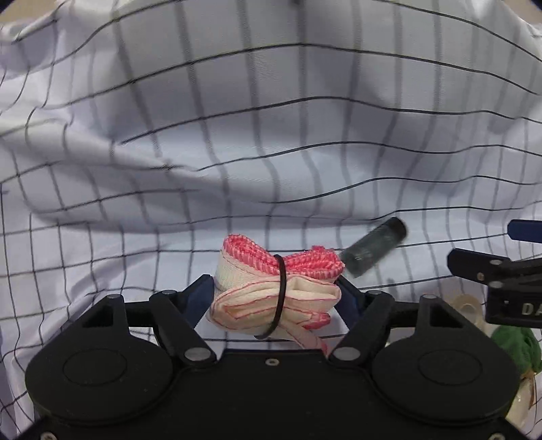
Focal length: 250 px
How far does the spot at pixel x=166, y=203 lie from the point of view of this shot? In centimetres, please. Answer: 19.8 cm
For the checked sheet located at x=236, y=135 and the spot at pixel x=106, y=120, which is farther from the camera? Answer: The checked sheet located at x=236, y=135
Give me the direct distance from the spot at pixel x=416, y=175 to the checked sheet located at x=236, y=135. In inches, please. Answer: 7.1 in
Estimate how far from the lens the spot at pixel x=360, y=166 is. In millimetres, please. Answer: 220 mm
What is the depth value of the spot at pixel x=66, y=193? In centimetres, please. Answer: 15.7 cm
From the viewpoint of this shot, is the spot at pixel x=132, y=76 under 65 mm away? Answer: Nope
